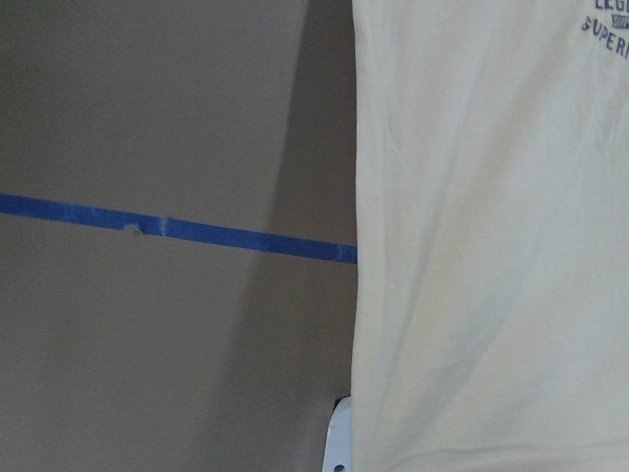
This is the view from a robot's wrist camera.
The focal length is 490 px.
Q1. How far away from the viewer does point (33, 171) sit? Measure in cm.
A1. 25.8 cm

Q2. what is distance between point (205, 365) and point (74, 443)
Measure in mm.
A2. 84 mm

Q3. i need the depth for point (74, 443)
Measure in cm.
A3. 27.5 cm

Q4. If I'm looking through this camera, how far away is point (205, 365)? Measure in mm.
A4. 279 mm

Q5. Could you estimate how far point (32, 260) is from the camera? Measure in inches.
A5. 10.3 in

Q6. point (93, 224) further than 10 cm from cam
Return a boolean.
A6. True

